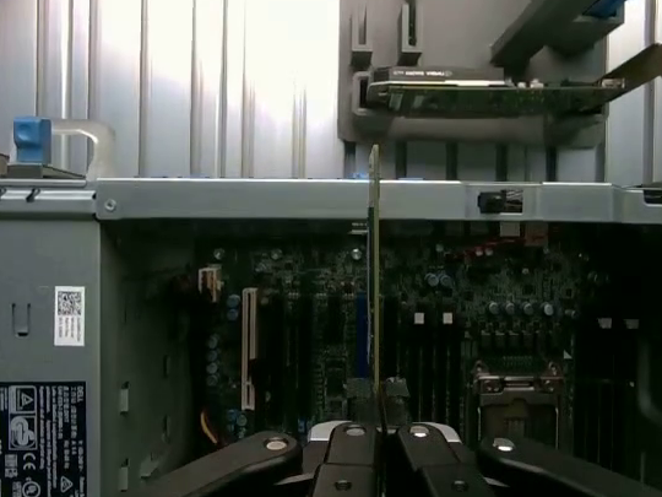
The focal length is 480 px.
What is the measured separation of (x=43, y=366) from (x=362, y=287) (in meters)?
0.208

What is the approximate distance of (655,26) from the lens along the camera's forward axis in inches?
14.66

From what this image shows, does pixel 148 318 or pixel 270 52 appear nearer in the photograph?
pixel 148 318

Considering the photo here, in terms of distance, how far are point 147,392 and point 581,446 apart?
1.018 ft

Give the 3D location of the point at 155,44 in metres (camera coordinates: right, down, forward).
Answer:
(-0.135, -0.157, 0.371)

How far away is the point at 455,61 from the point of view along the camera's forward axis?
0.363 metres

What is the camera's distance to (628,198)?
220 mm

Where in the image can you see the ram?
(374, 287)

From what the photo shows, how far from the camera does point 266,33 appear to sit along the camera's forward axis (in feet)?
1.216

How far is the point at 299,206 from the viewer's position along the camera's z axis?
20.6 cm

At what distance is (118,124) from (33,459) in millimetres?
247

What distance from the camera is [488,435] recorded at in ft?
1.162

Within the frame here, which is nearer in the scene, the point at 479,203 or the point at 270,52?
the point at 479,203

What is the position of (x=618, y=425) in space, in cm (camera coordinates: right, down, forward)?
(21.7, 13.3, 35.5)

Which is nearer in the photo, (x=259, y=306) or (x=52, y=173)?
(x=52, y=173)

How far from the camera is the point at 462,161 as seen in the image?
37.4cm

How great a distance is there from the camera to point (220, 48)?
14.60 inches

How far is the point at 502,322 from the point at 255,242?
0.192 metres
